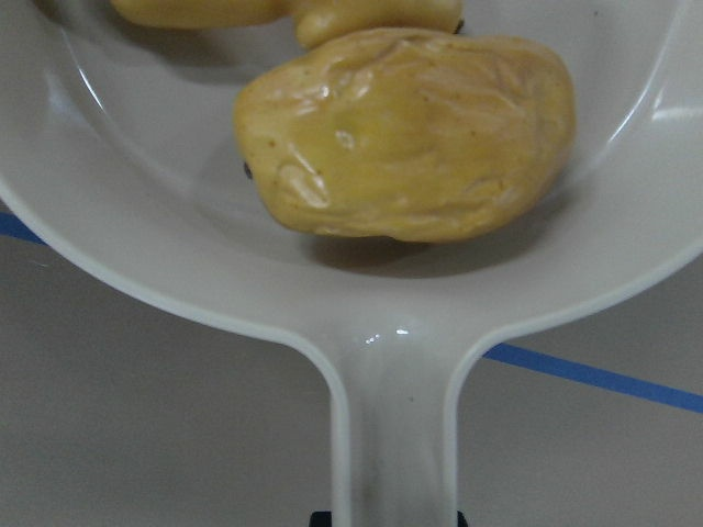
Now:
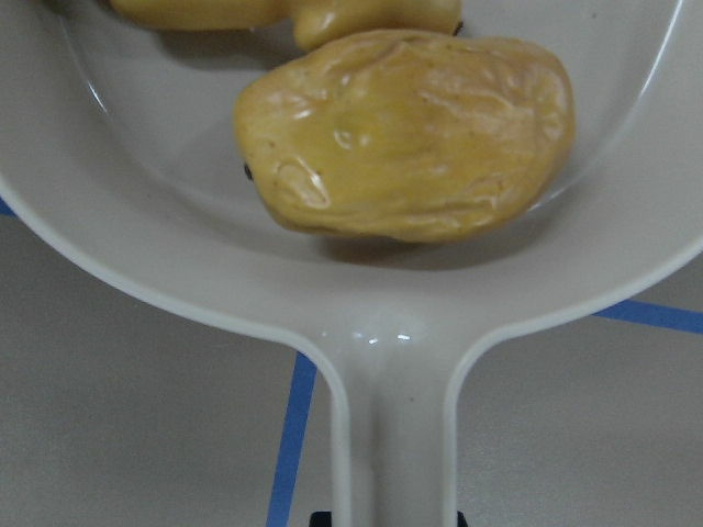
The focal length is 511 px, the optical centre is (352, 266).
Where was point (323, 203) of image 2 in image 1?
moved
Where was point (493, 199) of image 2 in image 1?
moved
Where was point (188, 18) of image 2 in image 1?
moved
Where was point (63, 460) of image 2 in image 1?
[157, 484]
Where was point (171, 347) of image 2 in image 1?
[267, 390]
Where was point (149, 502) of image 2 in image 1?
out of view
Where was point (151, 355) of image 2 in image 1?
[248, 396]
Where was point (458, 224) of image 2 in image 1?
moved
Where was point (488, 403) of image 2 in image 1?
[519, 456]
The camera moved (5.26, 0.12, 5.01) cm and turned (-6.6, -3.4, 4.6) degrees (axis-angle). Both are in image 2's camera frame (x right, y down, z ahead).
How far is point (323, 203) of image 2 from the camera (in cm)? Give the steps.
In image 1: it moved, so can't triangulate
Depth: about 12.4 cm
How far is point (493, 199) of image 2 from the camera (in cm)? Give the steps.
In image 1: it moved, so can't triangulate
Depth: about 12.8 cm
